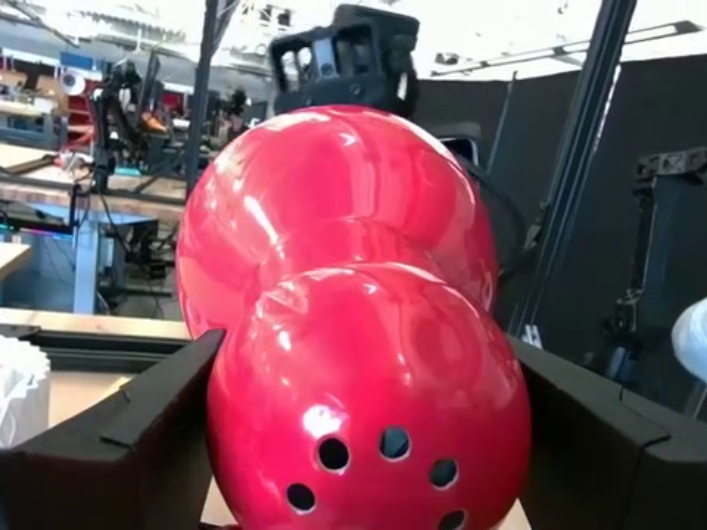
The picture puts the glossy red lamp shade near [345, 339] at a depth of 7.0 cm.
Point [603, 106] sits 65.7 cm from the camera.
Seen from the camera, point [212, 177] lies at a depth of 11.7 cm.
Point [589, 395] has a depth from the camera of 7.5 cm.
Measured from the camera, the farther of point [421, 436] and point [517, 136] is point [517, 136].
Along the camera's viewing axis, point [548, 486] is 8.2 cm out.
